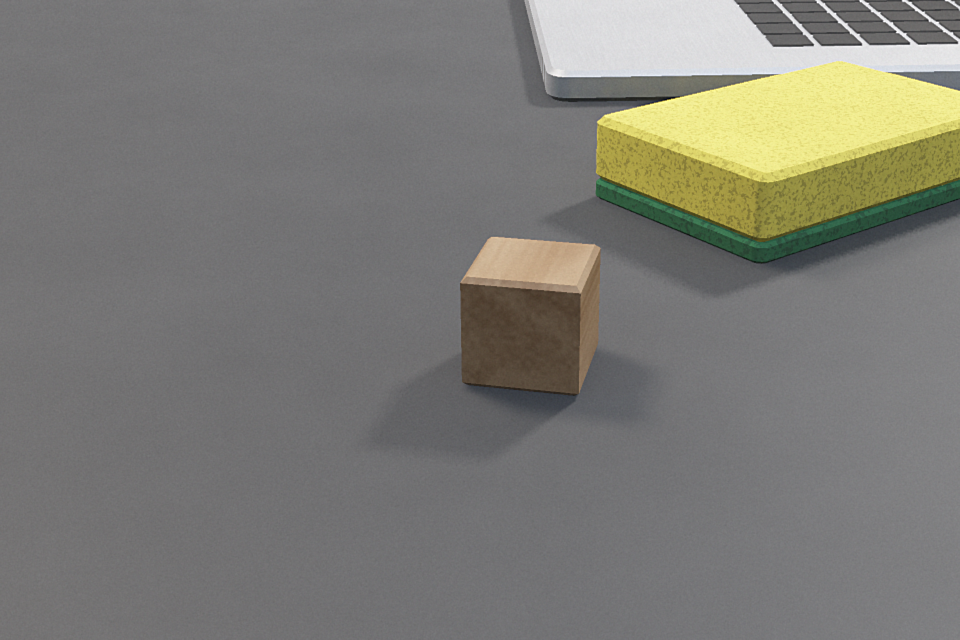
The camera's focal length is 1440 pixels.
The distance separating the surface at 32,387 and the sponge at 785,158 is roughly 0.21 m.
Taking depth into account, the surface at 928,171 and the cube at 530,315 are 0.17 m apart.
From the camera, the sponge at 785,158 is more distant than the cube at 530,315 by 0.08 m.
Relative to the surface at 582,586, the surface at 805,187 is further back by 0.13 m.
